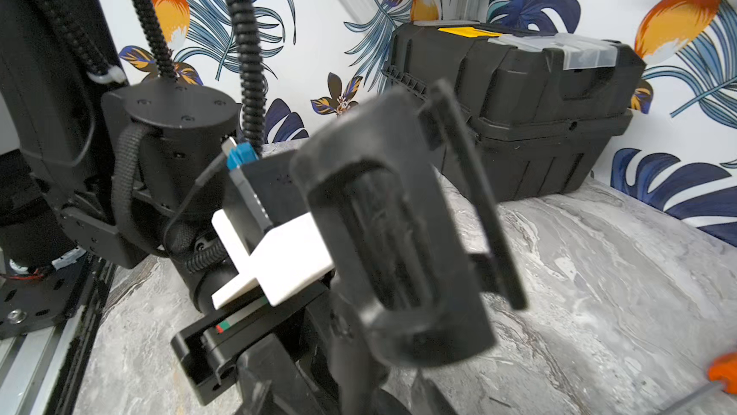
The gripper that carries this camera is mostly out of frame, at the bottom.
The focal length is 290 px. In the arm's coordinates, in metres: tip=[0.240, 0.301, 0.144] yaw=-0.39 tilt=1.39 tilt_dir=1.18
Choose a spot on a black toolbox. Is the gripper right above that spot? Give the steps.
Black toolbox: pixel (545, 90)
Where the gripper would land: (348, 398)
Gap right in the picture ≈ 0.224 m
Gap up in the picture ≈ 0.312 m
Picture right, in the arm's axes = (cos(yaw), sin(yaw)) = (cos(-0.39), sin(-0.39)) = (0.925, -0.380)
Picture up, in the arm's axes = (-sin(yaw), cos(yaw)) = (0.380, 0.925)
Move = gap right · picture right + gap up · picture up = 0.224 · (0.925, -0.380) + 0.312 · (0.380, 0.925) = (0.326, 0.203) m
New position = tip + move = (0.240, 0.301) + (0.326, 0.203) = (0.566, 0.504) m
Length of the move = √(0.326² + 0.203²) = 0.384 m
Lined up (within 0.02 m)? 0.384 ≥ 0.02, so no
